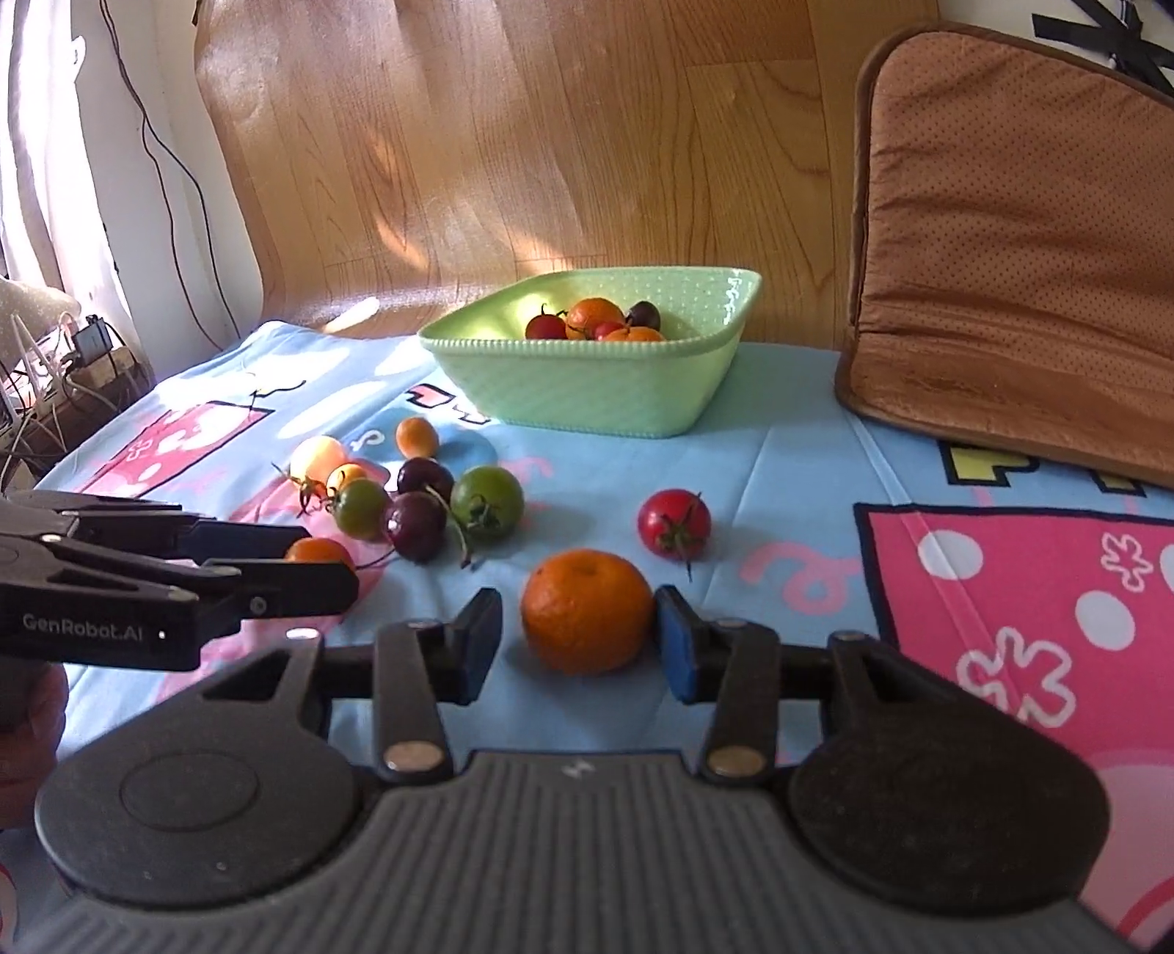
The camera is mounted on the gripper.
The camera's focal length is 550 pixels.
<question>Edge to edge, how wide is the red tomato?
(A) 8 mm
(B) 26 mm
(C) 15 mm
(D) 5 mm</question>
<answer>(B) 26 mm</answer>
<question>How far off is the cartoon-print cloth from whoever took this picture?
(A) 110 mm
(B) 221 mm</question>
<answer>(B) 221 mm</answer>
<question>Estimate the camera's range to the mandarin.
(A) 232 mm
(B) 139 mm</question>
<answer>(B) 139 mm</answer>
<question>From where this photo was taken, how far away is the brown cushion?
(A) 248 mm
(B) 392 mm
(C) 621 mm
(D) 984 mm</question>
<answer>(A) 248 mm</answer>
